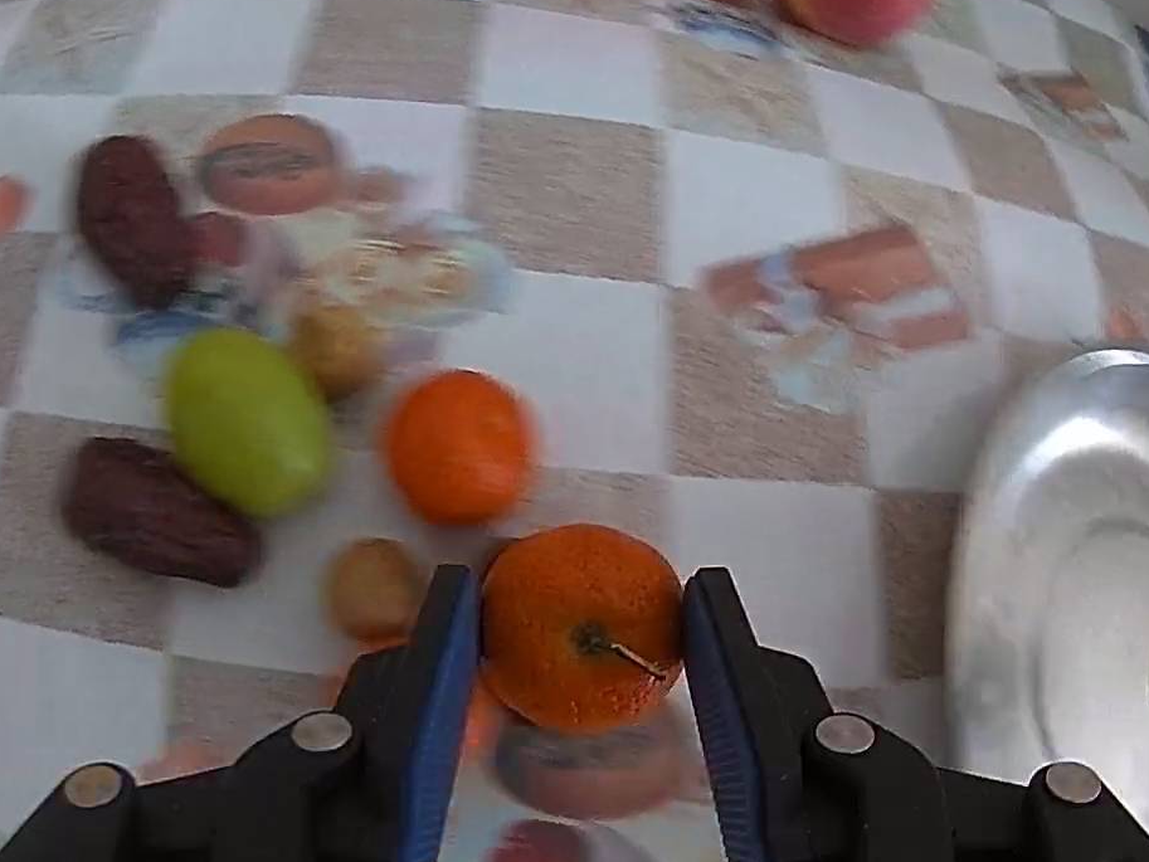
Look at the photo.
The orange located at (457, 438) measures 3.6 centimeters across.
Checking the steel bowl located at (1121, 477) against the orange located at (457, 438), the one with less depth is the orange.
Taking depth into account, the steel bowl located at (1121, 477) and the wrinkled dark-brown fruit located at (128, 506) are 33.3 centimeters apart.
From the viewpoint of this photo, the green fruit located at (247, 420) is 16.9 centimeters away.
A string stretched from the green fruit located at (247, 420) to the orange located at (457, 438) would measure 5.0 centimeters.
